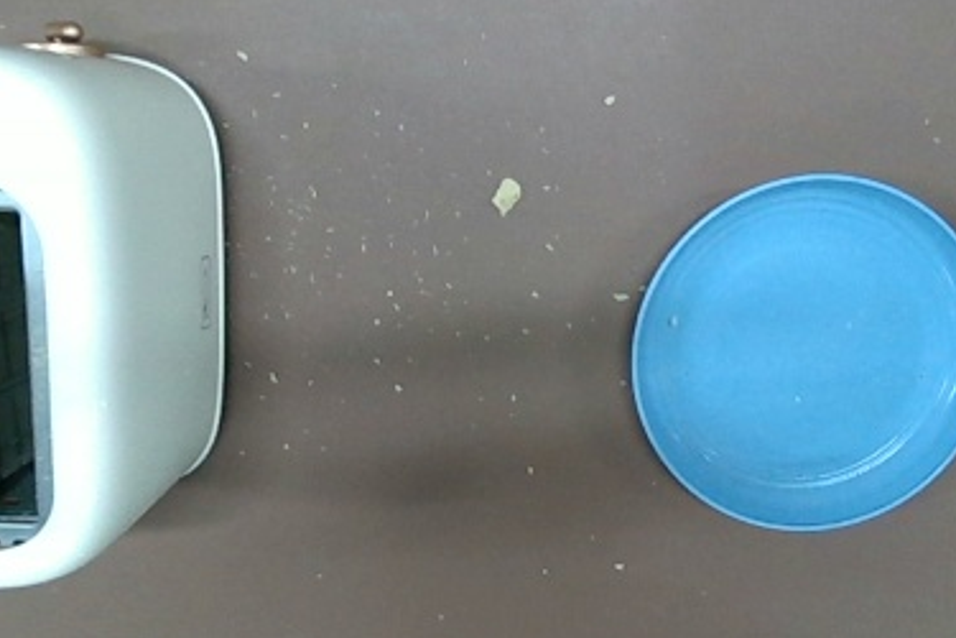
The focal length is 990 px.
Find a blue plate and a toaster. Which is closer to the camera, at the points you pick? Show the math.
Blue plate: pixel (817, 325), depth: about 55.1 cm
Toaster: pixel (52, 167), depth: about 37.5 cm
Compare the depths: 37.5 < 55.1
Answer: toaster
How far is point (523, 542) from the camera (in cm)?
57.9
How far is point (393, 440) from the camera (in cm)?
56.6
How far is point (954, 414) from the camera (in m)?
0.55
